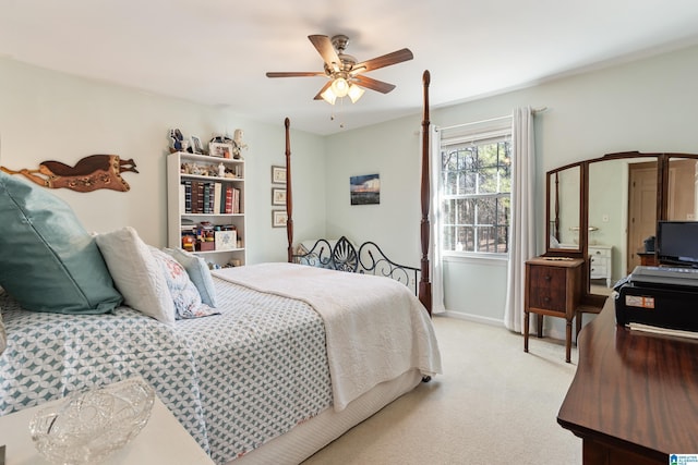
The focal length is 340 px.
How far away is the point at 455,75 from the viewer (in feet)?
10.2

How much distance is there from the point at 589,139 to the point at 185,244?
4.03 m

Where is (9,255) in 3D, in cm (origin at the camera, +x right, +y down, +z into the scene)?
(-105, 7, 104)

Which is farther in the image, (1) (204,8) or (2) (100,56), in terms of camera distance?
(2) (100,56)

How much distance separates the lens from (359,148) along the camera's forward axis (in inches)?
188

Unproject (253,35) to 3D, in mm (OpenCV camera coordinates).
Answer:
(-679, -1405, 2385)

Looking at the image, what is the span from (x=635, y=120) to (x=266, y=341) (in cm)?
340

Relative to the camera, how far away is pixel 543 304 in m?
2.90

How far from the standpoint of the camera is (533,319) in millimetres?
3342

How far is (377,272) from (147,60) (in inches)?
134

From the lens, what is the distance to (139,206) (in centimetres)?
340

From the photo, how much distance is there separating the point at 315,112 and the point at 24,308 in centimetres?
354

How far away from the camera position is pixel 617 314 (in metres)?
1.17

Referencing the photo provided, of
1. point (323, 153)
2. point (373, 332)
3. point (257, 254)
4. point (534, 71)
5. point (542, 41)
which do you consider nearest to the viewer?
point (373, 332)

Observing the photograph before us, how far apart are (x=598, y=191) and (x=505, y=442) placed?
2316 mm

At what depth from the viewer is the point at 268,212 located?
179 inches

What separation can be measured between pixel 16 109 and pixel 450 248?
14.2ft

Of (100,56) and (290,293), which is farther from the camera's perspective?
(100,56)

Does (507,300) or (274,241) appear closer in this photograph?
(507,300)

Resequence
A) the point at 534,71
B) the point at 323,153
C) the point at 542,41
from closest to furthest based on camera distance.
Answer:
the point at 542,41
the point at 534,71
the point at 323,153

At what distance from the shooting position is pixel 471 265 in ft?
12.6

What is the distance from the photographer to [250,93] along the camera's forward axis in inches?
136

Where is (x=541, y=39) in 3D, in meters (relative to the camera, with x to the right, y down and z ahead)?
(1.42, -1.42, 2.46)
